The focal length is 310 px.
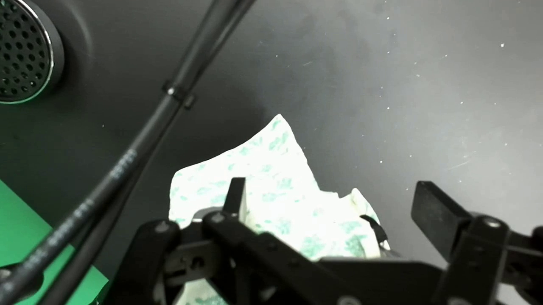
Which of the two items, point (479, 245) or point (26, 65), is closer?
point (479, 245)

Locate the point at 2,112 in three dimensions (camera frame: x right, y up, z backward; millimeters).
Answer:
(-260, 41, -300)

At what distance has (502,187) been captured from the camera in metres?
0.341

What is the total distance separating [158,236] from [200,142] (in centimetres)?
21.9

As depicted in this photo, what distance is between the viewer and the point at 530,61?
0.295 meters

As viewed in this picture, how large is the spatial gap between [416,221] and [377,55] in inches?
7.27

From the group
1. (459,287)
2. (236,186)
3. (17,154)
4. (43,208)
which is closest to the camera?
(459,287)

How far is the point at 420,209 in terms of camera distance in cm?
15.4

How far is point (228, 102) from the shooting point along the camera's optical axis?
301mm

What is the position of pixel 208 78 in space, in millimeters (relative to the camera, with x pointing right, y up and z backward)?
(-60, 72, -293)

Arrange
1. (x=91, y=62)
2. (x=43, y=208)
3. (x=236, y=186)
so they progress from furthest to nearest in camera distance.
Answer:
(x=43, y=208), (x=91, y=62), (x=236, y=186)

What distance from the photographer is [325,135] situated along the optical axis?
1.034 ft

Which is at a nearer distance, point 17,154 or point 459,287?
point 459,287

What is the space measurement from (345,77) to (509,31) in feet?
0.505

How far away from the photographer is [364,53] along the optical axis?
289 millimetres

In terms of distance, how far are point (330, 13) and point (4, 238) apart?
380 millimetres

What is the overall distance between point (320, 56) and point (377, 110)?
0.255ft

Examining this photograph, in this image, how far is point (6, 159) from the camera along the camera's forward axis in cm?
31.7

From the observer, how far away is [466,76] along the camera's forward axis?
0.299m

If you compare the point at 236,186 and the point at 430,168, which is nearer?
the point at 236,186

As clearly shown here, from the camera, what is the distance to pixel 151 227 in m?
0.106

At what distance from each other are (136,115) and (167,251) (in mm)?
239

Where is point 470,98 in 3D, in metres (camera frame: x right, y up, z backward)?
(0.193, 0.055, -0.306)
